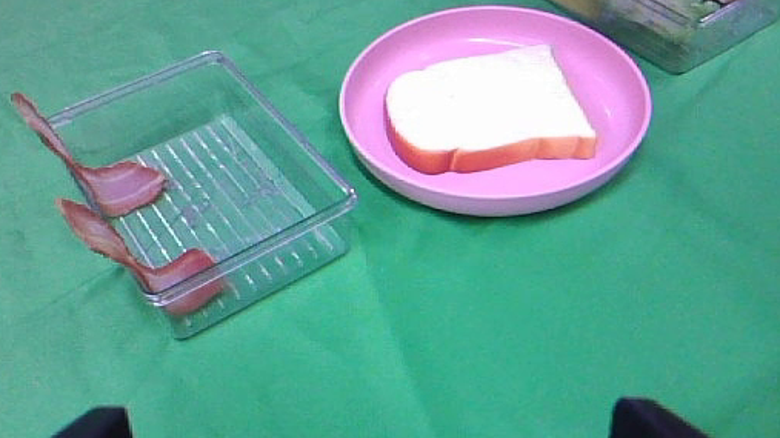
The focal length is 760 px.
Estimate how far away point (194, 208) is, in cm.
51.2
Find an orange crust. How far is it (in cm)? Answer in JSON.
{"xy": [550, 148], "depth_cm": 50.8}
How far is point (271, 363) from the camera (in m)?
0.428
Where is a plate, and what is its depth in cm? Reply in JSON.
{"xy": [608, 83], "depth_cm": 54.6}
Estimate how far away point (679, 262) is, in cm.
45.9
